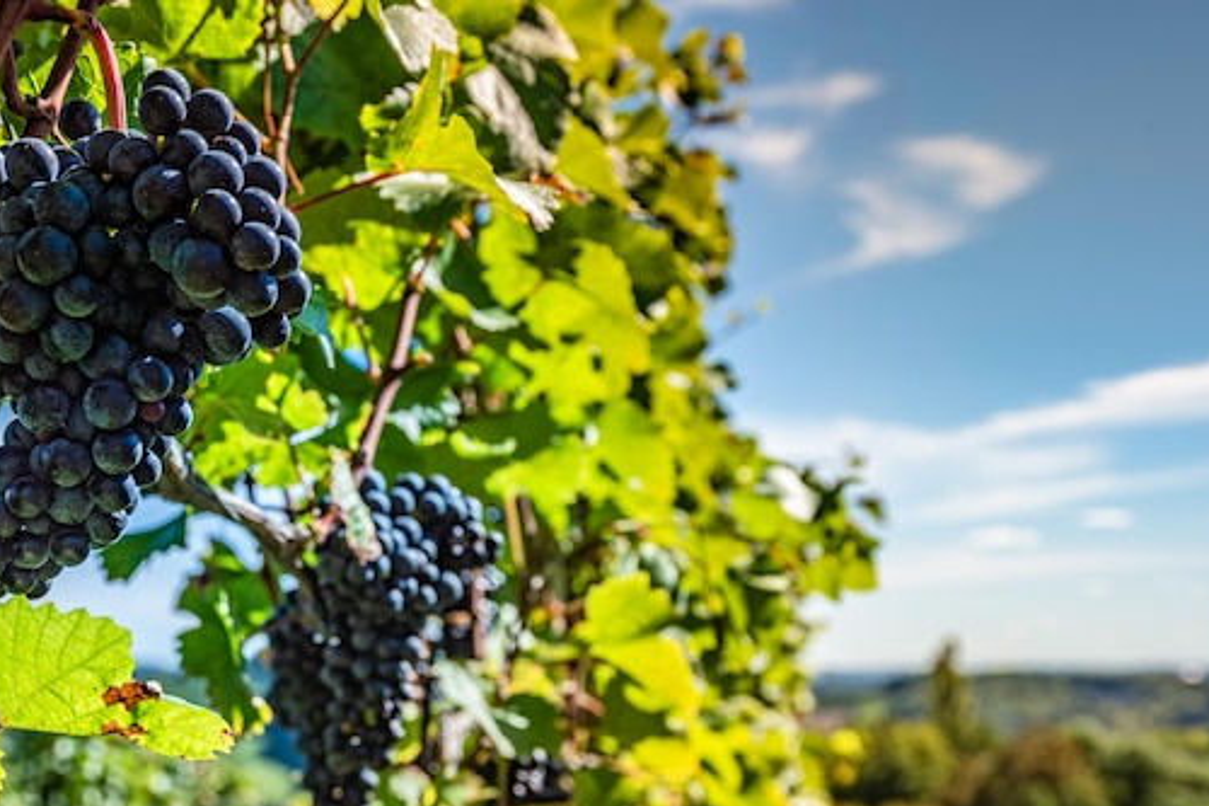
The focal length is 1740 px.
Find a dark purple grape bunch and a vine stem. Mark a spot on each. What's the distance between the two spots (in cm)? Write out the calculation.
Dark purple grape bunch: pixel (373, 640), depth ~ 76.6 cm
Vine stem: pixel (395, 361), depth ~ 82.8 cm
Gap across the image ~ 12.7 cm
Depth gap = 82.8 - 76.6 = 6.2 cm
Total distance = sqrt(gap across the image**2 + depth gap**2) = sqrt(12.7**2 + 6.2**2) = 14.1 cm
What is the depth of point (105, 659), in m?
0.527
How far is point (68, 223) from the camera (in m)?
0.496
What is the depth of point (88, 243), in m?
0.500
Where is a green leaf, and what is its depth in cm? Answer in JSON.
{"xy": [78, 683], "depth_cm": 52.8}
